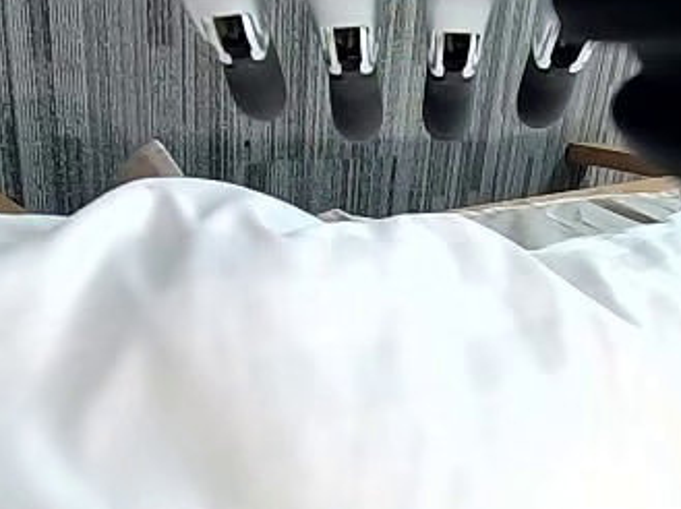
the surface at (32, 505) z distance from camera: 6.3 inches
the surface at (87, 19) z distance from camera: 25.3 inches
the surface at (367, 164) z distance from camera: 35.3 inches
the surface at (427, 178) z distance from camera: 38.3 inches
